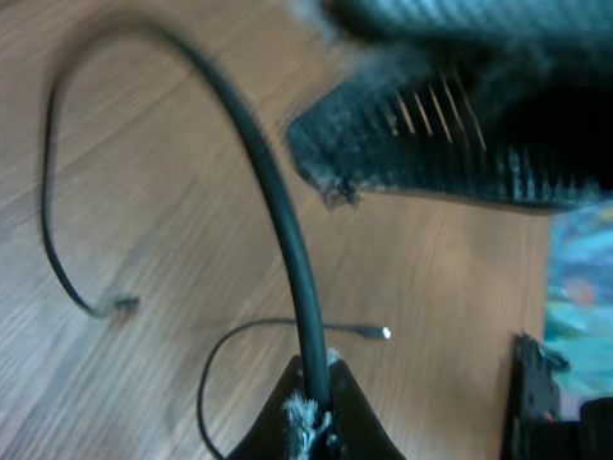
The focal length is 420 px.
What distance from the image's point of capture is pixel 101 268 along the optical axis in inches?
14.86

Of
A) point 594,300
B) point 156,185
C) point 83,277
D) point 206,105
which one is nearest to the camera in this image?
point 83,277

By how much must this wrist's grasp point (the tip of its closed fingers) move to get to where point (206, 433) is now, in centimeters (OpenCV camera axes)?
(-9.0, 14.3, 26.6)

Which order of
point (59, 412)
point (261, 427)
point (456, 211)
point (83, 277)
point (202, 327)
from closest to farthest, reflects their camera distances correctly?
point (261, 427) → point (59, 412) → point (83, 277) → point (202, 327) → point (456, 211)

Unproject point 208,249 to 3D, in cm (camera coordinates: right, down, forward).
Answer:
(-10.0, 2.0, 43.2)

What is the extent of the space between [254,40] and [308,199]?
256mm

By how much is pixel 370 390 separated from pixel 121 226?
1.011 feet

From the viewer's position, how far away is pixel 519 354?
22.23 inches

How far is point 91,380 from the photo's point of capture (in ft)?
1.116

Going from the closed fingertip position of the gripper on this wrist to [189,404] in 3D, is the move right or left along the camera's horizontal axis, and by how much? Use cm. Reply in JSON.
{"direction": "left", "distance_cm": 10.5}

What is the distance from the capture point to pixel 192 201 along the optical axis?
446mm

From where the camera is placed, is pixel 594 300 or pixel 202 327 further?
pixel 594 300

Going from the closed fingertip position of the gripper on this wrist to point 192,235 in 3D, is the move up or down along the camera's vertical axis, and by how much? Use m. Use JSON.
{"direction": "up", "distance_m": 0.028}

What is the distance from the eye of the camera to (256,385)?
1.304 ft

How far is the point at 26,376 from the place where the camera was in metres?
0.322

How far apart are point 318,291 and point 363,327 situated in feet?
0.224

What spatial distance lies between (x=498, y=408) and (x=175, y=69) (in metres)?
0.591

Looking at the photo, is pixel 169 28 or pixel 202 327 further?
pixel 169 28

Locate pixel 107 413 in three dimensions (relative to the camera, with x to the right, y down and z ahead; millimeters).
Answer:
(-158, 146, 336)

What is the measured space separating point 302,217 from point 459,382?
28.6 centimetres

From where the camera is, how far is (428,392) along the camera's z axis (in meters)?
0.485

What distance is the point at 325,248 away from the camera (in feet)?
1.643

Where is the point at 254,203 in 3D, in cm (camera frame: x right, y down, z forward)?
(-5.9, -3.0, 48.2)

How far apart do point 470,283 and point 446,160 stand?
0.552 metres

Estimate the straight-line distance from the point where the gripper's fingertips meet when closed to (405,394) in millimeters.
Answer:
420

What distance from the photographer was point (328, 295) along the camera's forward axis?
18.74 inches

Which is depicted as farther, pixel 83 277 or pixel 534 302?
pixel 534 302
